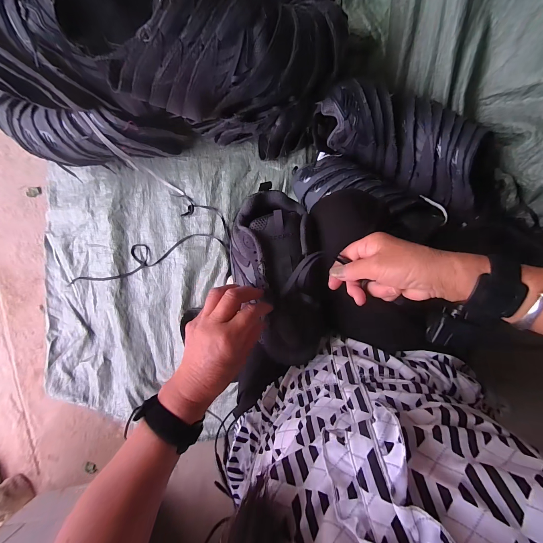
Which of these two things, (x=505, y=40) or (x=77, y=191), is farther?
(x=77, y=191)

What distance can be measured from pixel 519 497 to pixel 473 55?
33.20 inches

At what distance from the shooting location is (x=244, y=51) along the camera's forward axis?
0.451 m

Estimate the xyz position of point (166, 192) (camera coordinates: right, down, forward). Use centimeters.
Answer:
(-31.1, -23.6, 81.6)

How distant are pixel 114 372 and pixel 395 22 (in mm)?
1208

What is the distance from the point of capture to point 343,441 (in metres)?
0.206

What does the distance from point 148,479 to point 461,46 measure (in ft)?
3.239

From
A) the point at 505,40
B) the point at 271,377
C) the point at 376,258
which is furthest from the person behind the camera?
the point at 505,40

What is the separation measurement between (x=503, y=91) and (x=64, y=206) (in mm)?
1251

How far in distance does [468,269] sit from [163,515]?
3.053ft

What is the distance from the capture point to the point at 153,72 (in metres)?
0.477

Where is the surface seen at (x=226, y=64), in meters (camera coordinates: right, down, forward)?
(-0.075, -0.347, 0.457)

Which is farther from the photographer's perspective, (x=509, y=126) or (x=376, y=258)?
(x=509, y=126)

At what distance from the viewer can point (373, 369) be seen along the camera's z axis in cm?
32.4

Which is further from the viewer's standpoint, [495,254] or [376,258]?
[495,254]

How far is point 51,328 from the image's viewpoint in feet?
2.787

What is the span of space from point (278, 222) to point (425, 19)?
2.159 feet

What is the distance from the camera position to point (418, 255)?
9.89 inches

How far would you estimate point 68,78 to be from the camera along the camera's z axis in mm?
532

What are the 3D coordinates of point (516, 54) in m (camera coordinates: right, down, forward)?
(0.563, -0.498, 0.599)

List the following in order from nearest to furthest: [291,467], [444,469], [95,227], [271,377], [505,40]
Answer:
[444,469], [291,467], [271,377], [505,40], [95,227]

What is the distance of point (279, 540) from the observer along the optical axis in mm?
183

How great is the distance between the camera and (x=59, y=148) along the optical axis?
0.695m
